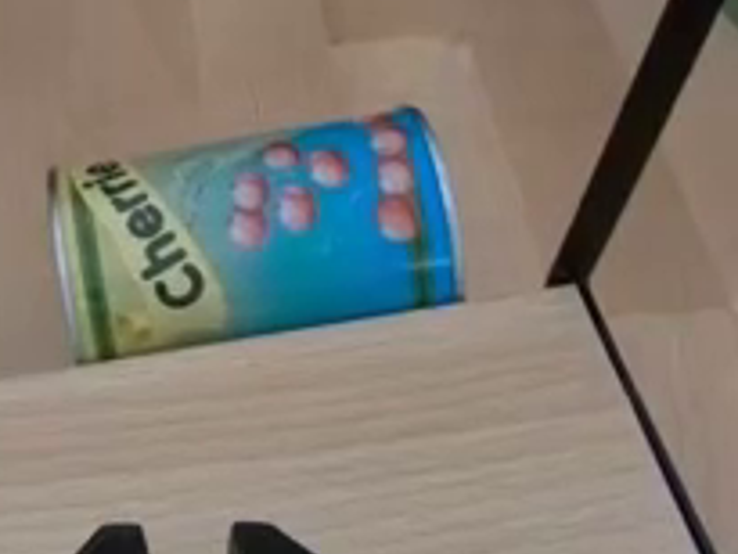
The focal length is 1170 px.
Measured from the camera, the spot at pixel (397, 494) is eleven inches away.
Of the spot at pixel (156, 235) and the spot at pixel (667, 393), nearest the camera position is the spot at pixel (156, 235).
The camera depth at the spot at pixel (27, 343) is thirteen inches.
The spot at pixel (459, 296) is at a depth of twelve inches.
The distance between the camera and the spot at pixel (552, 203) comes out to fifteen inches.
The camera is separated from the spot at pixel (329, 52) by seventeen inches.
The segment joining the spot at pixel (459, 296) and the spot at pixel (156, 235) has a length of three inches.
